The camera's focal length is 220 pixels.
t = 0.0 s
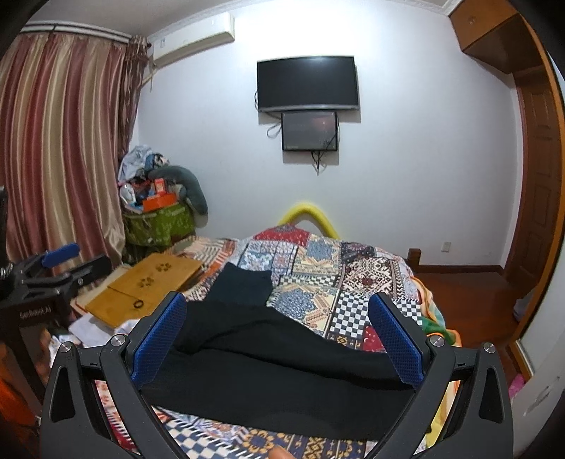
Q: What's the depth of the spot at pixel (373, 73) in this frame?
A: 3.8 ft
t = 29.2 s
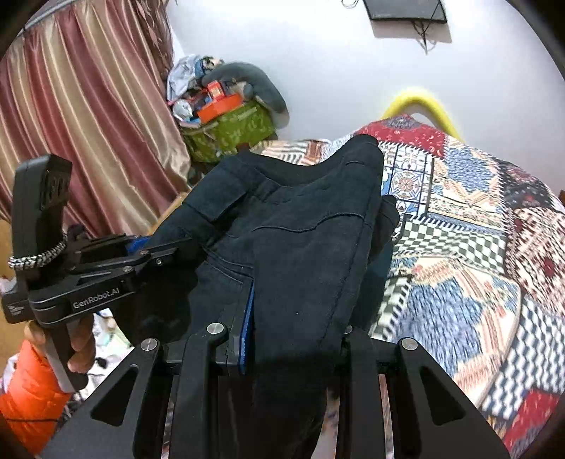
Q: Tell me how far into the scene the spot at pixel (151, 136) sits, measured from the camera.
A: 4.3 ft
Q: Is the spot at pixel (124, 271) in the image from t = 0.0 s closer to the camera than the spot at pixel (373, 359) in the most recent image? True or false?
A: False
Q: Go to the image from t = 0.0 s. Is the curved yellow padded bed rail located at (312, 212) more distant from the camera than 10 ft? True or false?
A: False
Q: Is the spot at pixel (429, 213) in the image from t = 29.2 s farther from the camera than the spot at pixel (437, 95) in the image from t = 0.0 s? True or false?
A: False
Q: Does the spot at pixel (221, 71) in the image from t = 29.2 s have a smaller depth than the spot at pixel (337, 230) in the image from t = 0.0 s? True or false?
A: True
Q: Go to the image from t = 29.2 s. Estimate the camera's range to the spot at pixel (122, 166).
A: 3.8 ft
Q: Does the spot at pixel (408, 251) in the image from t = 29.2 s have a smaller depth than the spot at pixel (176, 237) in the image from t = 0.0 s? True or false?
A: True
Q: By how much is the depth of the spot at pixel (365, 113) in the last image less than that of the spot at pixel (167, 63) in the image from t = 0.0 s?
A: 1.2 ft
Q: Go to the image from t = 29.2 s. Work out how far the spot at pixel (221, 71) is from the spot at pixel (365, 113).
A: 3.1 ft
